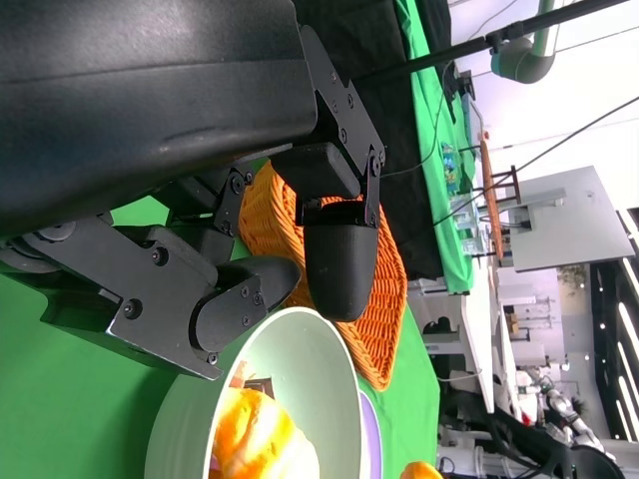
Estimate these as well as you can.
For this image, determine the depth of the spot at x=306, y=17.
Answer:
Around 0.8 m.
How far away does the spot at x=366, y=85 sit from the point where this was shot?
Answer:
Around 0.8 m.
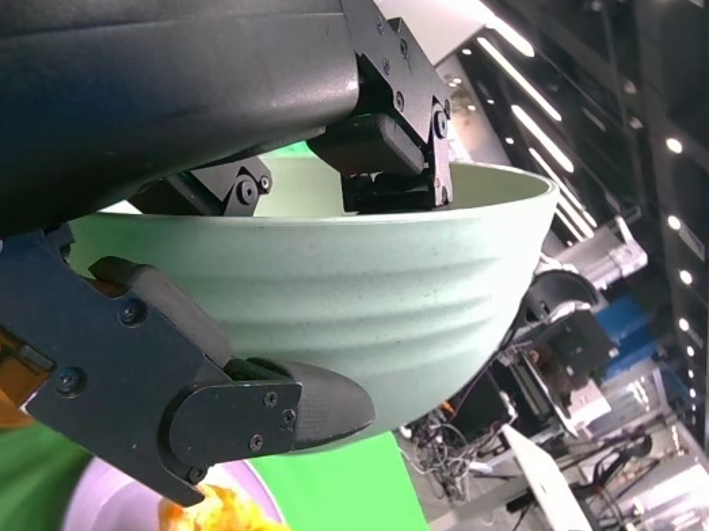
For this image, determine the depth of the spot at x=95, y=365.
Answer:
Around 0.1 m.
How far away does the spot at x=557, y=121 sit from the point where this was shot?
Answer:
Around 5.7 m.
